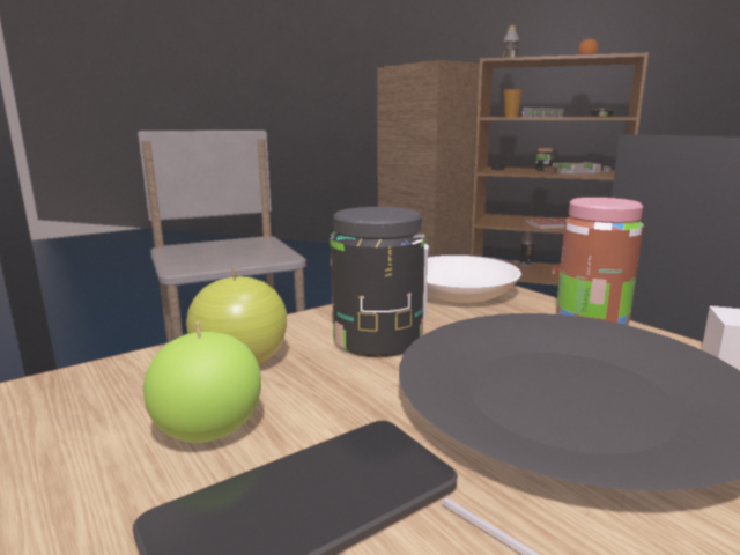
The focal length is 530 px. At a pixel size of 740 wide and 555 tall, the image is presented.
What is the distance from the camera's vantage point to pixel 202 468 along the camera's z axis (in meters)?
0.312

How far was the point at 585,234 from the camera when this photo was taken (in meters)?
0.479

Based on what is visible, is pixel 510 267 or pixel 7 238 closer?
pixel 510 267

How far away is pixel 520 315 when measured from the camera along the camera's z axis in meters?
0.492

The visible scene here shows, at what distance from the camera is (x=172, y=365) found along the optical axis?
313 mm

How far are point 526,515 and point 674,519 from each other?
75 mm

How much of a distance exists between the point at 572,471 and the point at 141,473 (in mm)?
242

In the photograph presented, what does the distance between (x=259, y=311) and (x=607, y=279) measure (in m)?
0.314

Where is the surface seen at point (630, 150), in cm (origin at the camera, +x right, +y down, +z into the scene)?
(43.1, -20.9, 85.6)

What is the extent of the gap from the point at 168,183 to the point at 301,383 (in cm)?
160.0

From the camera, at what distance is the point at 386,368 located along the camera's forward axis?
1.424ft

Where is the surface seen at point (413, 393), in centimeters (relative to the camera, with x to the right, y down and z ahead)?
(2.9, 7.8, 35.4)

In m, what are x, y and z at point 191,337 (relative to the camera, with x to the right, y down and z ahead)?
(-0.111, 0.037, 0.334)

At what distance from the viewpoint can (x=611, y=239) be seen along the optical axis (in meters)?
0.470

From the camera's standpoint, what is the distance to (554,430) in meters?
0.336

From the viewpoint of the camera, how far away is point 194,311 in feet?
1.344

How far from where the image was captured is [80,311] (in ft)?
8.504

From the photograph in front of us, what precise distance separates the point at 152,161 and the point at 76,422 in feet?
5.201

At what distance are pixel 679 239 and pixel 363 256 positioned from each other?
633 millimetres
